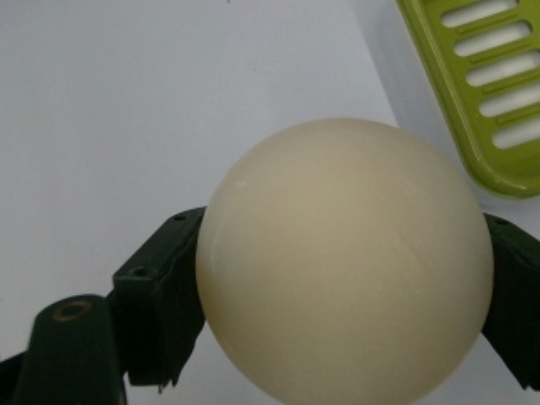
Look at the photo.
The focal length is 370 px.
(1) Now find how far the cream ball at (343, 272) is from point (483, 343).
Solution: around 0.14 metres
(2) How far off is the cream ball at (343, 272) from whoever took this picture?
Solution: around 0.07 metres
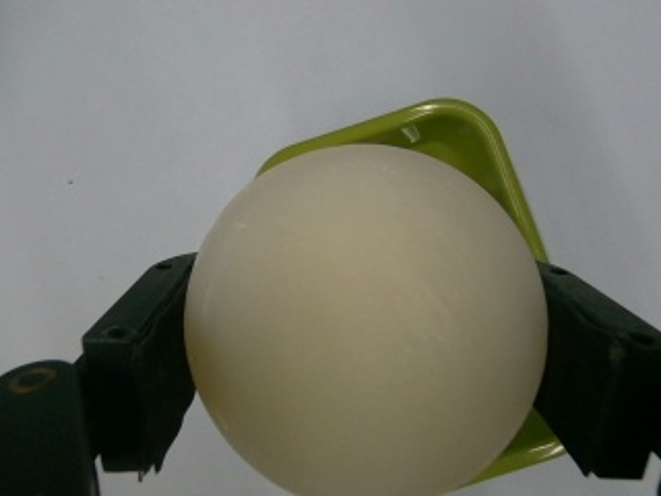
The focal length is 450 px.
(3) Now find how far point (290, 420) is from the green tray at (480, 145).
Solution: around 0.13 metres
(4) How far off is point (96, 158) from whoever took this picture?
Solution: around 0.20 metres
